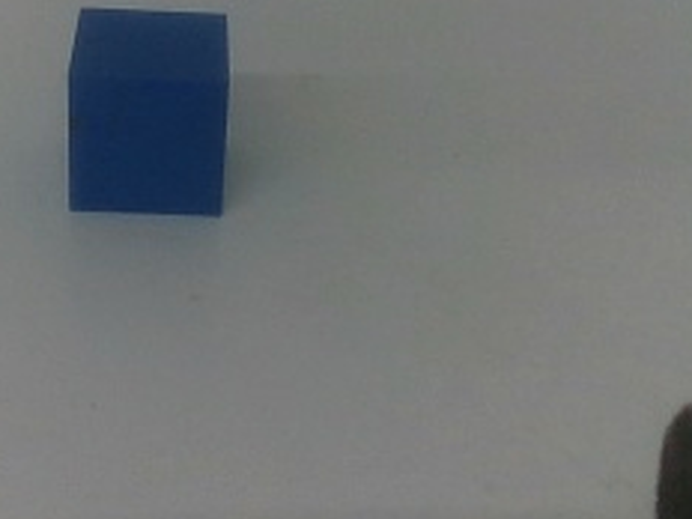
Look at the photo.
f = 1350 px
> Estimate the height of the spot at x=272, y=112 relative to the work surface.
0.0 in
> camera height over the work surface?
9.5 in
